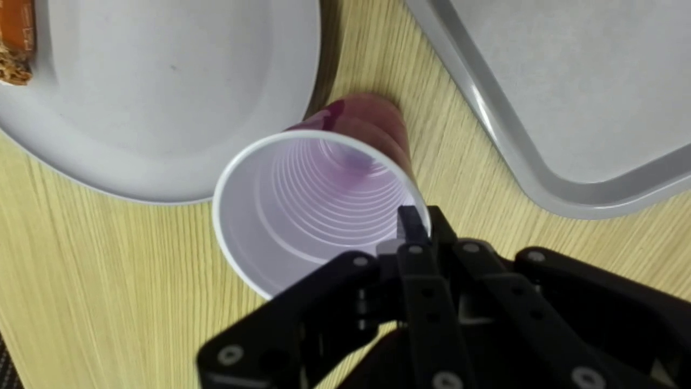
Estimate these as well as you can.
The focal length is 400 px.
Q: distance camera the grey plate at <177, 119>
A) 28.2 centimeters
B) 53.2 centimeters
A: A
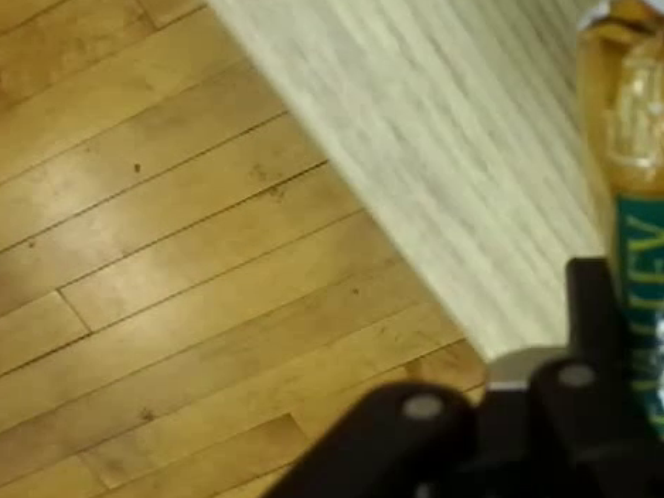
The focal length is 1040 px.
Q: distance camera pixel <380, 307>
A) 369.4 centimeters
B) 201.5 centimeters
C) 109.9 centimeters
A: C
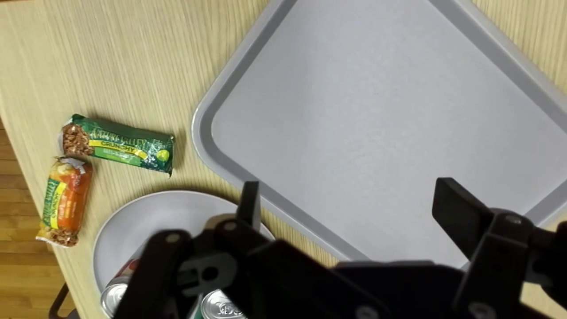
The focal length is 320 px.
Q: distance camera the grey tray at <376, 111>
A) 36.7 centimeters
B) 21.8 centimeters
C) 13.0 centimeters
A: A
